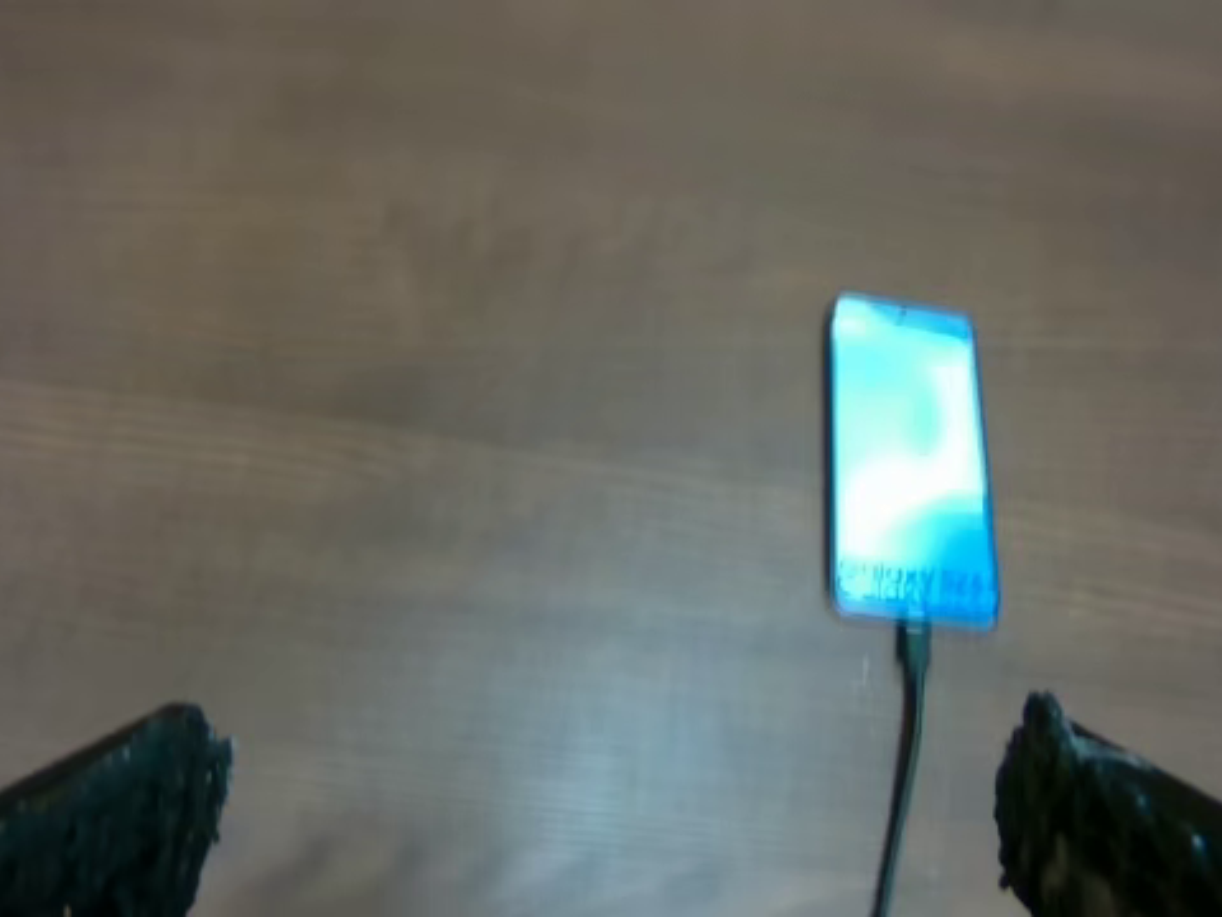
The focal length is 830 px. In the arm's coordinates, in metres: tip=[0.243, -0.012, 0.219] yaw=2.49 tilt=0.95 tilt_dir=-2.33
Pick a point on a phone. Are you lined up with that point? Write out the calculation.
Phone: at (912, 520)
Where the gripper would land, going straight down: (515, 848)
Offset right in the image ≈ 0.164 m
Offset up in the image ≈ 0.134 m
Image right, in the arm's axes = (cos(yaw), sin(yaw)) = (cos(2.49), sin(2.49)) = (-0.795, 0.606)
Image up, in the arm's axes = (-sin(yaw), cos(yaw)) = (-0.606, -0.795)
Move = offset right * image right + offset up * image up = 0.164 * (-0.795, 0.606) + 0.134 * (-0.606, -0.795) = (-0.212, -0.007) m
New position = tip + move = (0.243, -0.012) + (-0.212, -0.007) = (0.031, -0.019) m
Distance to move = sqrt((-0.212)^2 + (-0.007)^2) = 0.212 m
Lined up (within 0.02 m)? 0.212 >= 0.02, so no
